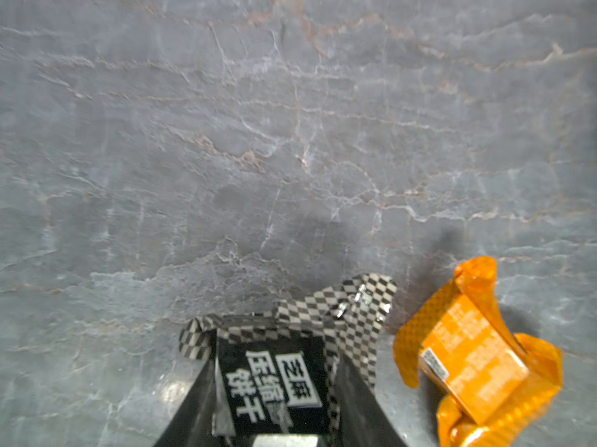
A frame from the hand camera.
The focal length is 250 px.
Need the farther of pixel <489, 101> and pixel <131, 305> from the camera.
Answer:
Pixel <489, 101>
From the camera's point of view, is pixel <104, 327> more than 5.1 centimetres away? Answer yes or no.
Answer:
Yes
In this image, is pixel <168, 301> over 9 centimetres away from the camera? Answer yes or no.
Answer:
Yes
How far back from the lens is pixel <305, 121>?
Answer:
12.9 centimetres
